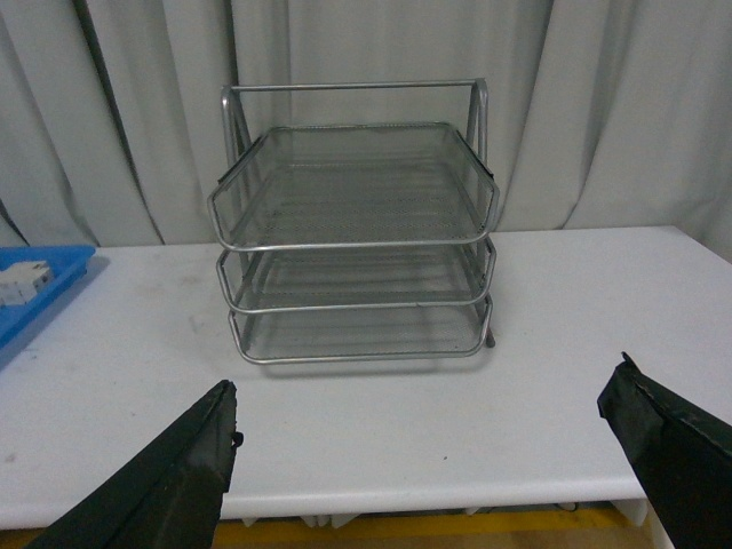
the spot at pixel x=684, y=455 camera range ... 3 inches
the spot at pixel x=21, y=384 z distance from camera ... 19 inches
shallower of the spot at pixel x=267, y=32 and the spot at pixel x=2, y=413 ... the spot at pixel x=2, y=413
